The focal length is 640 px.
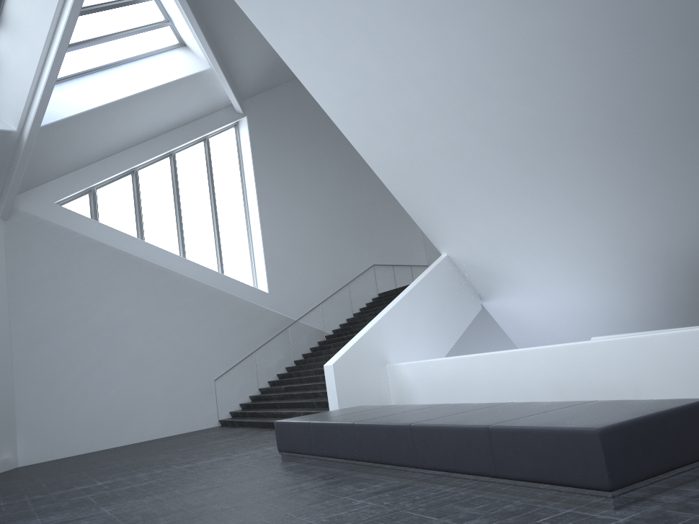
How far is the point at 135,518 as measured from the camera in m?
6.55

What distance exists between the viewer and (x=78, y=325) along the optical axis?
15.5 metres

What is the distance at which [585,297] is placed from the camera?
1471 centimetres

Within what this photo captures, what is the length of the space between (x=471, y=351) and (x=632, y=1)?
707 inches

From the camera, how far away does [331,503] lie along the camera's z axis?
19.6ft

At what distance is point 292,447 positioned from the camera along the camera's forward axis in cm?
887

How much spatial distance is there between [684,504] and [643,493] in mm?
325

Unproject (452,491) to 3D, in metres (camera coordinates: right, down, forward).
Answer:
(0.93, 2.07, 5.75)

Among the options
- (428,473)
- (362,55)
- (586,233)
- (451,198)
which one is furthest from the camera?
(451,198)

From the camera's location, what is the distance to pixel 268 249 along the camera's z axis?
66.8 feet

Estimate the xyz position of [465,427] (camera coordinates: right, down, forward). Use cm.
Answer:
(104, 149, 575)

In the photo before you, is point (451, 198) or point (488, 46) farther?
point (451, 198)

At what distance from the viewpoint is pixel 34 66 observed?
41.2ft

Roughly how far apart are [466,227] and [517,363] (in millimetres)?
5328

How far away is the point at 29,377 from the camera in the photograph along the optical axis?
14477 mm

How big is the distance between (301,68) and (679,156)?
7.31 m

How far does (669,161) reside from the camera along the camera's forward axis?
31.0ft

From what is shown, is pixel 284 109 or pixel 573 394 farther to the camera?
pixel 284 109

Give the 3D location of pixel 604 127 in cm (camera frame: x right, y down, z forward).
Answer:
(382, -202, 960)

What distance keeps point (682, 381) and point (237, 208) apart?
49.8ft

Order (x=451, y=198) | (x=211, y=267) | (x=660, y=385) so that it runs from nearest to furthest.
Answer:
(x=660, y=385)
(x=451, y=198)
(x=211, y=267)

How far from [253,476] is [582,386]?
190 inches
